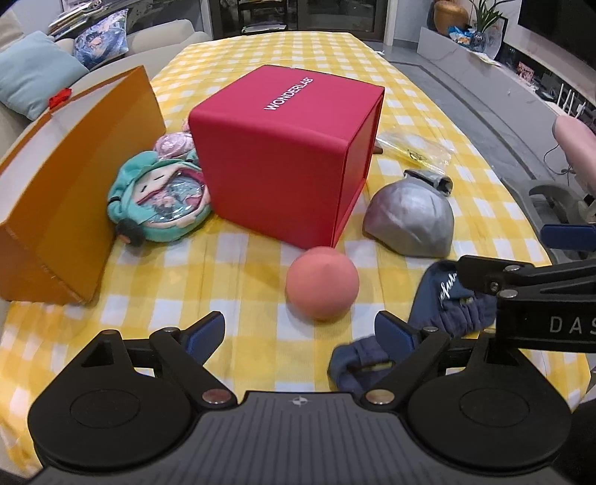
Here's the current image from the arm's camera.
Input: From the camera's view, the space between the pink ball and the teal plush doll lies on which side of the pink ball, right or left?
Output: left
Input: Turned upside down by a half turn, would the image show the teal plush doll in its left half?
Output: no
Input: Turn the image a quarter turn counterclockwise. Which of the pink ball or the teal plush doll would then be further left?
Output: the teal plush doll
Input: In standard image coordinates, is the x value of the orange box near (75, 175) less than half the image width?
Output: yes
